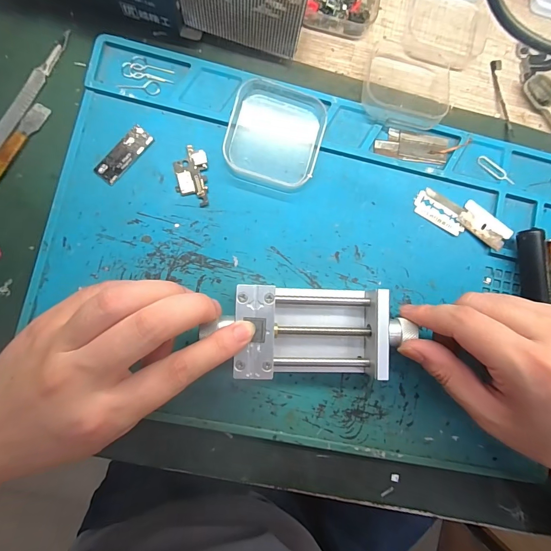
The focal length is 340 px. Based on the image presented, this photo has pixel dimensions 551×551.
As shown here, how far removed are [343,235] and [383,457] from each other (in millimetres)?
158

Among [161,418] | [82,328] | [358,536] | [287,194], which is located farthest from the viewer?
[358,536]

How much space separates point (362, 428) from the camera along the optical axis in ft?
0.76

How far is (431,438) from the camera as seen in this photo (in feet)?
0.77

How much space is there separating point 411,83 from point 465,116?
50 mm

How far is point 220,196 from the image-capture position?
0.24 meters

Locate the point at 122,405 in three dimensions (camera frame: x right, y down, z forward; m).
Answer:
(-0.074, 0.063, 0.164)

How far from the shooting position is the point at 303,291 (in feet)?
0.76

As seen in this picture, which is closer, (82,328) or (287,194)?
(82,328)

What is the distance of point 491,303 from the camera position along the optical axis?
0.622 feet

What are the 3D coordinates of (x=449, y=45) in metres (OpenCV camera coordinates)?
(0.140, -0.184, 0.271)

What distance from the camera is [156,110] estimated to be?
0.787ft

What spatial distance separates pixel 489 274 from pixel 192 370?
223mm

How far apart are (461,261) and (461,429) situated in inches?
4.79

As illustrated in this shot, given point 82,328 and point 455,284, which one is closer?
point 82,328

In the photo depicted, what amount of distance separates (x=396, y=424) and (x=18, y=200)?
297 millimetres

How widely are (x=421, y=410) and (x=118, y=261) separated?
235mm

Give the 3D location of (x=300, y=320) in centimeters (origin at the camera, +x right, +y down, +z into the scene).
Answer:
(1.7, 3.1, 23.0)

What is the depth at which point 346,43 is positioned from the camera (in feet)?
0.86

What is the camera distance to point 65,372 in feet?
0.52

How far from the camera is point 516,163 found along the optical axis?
258 millimetres

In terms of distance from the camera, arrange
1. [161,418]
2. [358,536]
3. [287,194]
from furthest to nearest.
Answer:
[358,536] → [287,194] → [161,418]
